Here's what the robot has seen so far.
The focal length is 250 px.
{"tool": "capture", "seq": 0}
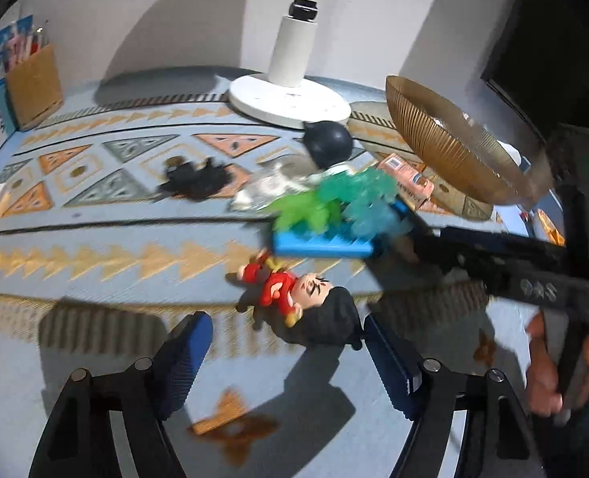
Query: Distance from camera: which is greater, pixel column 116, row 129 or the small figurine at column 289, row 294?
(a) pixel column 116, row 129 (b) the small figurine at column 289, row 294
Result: (a) pixel column 116, row 129
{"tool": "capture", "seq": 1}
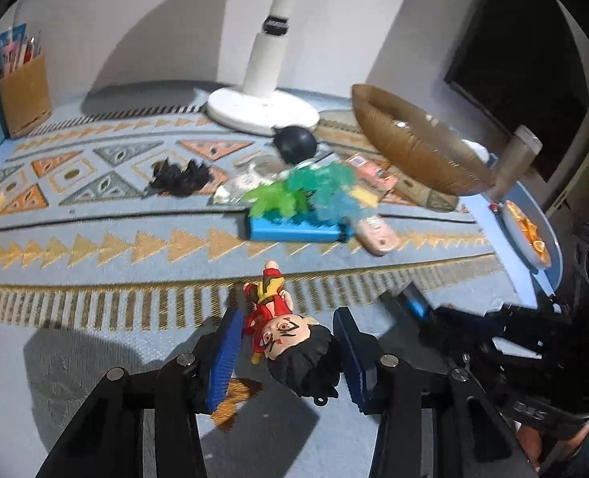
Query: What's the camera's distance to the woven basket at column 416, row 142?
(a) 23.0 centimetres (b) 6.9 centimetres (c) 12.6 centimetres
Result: (a) 23.0 centimetres
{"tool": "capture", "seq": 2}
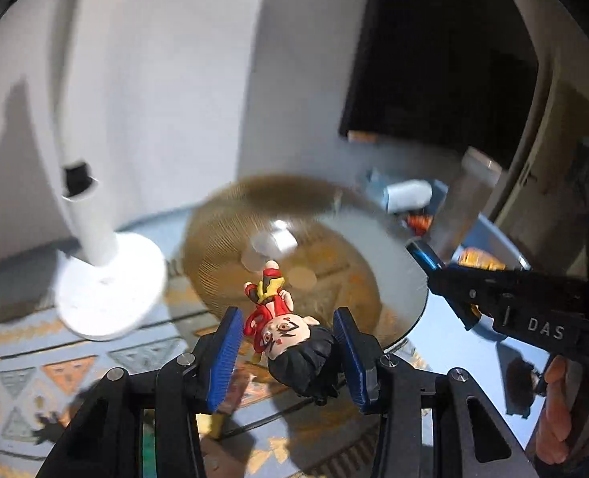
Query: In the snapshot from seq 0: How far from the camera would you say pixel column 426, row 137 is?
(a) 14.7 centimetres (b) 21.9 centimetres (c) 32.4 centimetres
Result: (b) 21.9 centimetres
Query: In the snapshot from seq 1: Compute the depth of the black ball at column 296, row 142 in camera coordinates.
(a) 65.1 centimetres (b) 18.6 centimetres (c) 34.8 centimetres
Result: (b) 18.6 centimetres
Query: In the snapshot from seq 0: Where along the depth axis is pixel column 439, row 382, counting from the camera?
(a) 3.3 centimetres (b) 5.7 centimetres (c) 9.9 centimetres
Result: (b) 5.7 centimetres
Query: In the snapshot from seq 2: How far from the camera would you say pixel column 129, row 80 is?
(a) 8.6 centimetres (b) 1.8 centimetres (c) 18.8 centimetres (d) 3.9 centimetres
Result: (c) 18.8 centimetres
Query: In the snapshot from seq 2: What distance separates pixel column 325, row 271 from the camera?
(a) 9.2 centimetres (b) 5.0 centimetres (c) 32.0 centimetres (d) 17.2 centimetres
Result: (c) 32.0 centimetres
